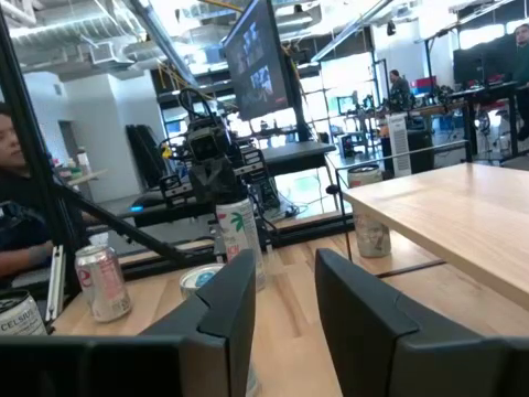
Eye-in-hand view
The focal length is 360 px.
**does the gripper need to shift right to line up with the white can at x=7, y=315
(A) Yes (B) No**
(B)

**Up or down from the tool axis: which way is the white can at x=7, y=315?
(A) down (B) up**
(A)

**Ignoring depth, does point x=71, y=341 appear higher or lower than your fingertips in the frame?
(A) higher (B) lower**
(B)

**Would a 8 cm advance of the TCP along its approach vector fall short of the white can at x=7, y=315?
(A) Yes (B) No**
(A)

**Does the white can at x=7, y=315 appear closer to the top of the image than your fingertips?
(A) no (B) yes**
(A)

